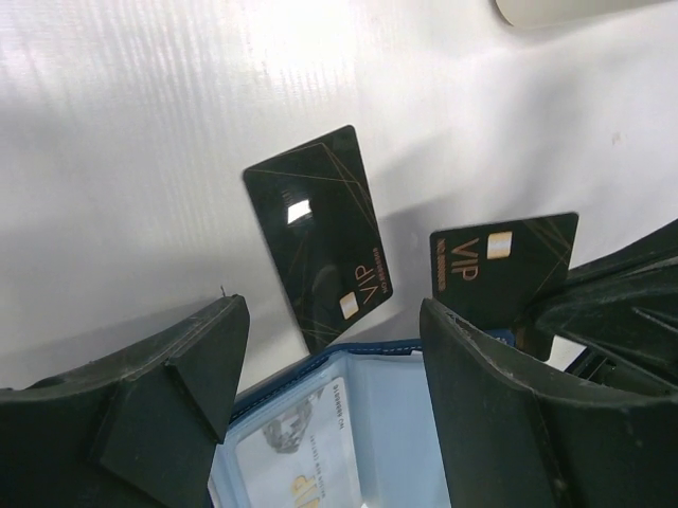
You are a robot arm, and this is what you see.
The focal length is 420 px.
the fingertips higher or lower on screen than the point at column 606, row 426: higher
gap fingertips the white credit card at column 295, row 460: 0.079 m
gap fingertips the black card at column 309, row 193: 0.043 m
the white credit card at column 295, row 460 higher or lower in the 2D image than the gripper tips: lower
